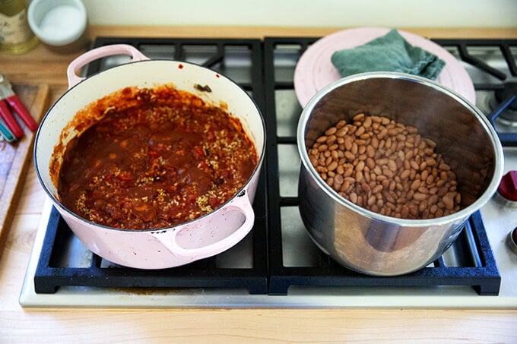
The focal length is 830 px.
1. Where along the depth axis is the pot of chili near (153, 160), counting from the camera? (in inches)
I'd estimate 39.8 inches.
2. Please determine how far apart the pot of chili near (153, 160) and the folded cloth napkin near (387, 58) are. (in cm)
32.8 centimetres or so.
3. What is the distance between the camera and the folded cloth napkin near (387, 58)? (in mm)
1071 millimetres, roughly.
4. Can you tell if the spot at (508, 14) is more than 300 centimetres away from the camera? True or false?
False.
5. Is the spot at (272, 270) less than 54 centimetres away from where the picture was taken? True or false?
False.
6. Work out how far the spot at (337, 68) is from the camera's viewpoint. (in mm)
1099 millimetres, roughly.
